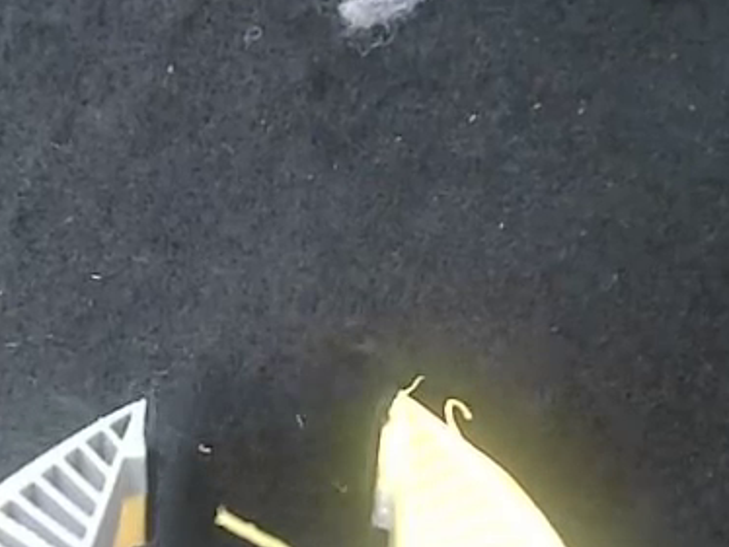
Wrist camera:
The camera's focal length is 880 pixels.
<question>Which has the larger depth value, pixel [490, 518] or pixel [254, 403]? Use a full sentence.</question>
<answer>Of pixel [490, 518] and pixel [254, 403], the more distant from the viewpoint is pixel [254, 403].</answer>
